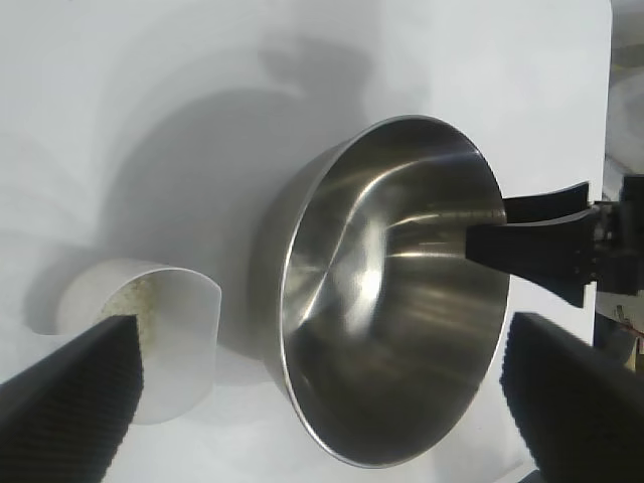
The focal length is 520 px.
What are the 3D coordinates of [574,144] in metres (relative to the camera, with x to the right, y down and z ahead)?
(0.279, -0.095, 0.594)

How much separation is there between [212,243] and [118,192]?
6.5cm

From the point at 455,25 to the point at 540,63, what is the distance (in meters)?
0.137

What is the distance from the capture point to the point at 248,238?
0.346 meters

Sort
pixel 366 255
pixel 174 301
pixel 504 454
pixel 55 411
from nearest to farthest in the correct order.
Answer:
pixel 55 411 < pixel 174 301 < pixel 366 255 < pixel 504 454

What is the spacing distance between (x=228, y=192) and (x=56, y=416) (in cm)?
25.5

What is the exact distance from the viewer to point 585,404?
91 millimetres

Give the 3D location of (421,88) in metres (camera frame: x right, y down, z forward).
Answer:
(0.077, -0.117, 0.434)

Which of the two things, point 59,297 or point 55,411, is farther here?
point 59,297

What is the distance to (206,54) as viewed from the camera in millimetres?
324

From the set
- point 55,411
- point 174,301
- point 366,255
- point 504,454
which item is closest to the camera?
point 55,411

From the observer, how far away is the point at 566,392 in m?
0.097

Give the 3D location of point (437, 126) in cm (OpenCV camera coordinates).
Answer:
(6.3, -5.9, 29.9)

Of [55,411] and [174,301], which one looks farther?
[174,301]

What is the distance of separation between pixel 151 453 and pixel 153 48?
9.58 inches

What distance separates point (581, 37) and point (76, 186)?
0.556 m

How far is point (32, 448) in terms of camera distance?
81 mm

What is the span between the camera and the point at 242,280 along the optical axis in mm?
342

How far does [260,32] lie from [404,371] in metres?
0.247

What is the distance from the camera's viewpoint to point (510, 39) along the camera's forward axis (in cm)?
50.5

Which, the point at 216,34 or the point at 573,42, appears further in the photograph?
the point at 573,42

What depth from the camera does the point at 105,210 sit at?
0.289 meters

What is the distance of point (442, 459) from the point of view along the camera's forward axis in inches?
19.21
